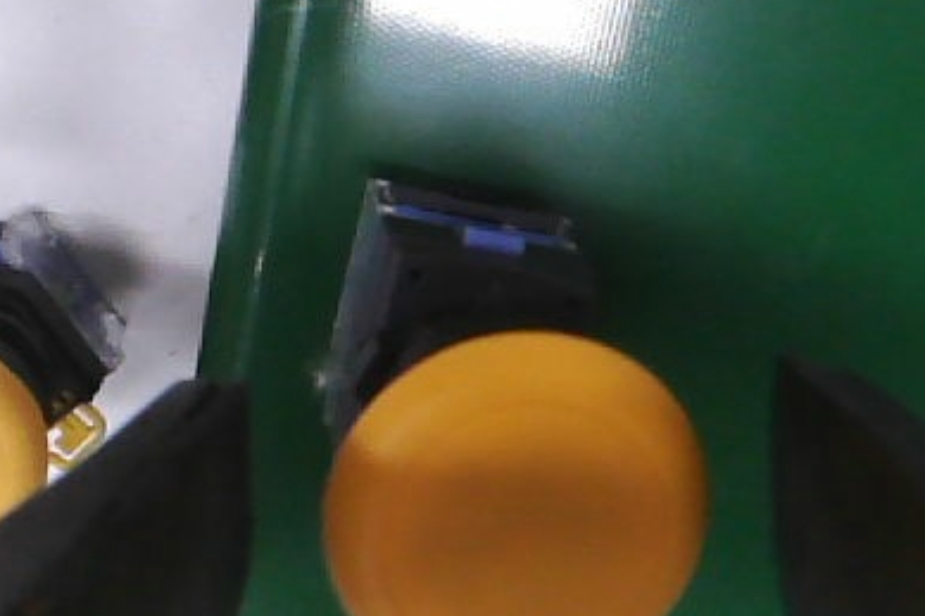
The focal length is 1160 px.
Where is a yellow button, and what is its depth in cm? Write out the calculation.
Position in the image: (519, 486)
Edge pixels: (324, 510), (705, 510)
Size in pixels = 705 - 324 = 381 px
True size ≈ 4.1 cm
Distance from the camera = focal length × true size / size in pixels = 1160 × 4.1 / 381 = 12.5 cm
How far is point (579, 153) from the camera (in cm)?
18.5
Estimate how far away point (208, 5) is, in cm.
23.6
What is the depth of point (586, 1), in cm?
17.9
